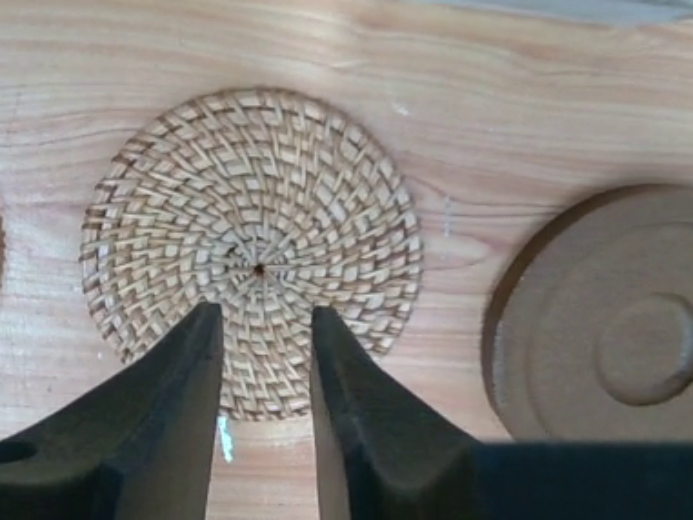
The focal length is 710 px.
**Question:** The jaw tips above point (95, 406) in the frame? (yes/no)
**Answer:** Yes.

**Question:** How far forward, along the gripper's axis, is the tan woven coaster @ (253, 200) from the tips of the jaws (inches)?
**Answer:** 2.6 inches.

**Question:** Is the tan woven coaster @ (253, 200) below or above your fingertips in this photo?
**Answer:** Above.

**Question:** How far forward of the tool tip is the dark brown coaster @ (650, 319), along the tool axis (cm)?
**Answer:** 4.9 centimeters.

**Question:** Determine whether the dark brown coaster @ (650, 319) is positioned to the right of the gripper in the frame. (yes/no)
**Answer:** Yes.

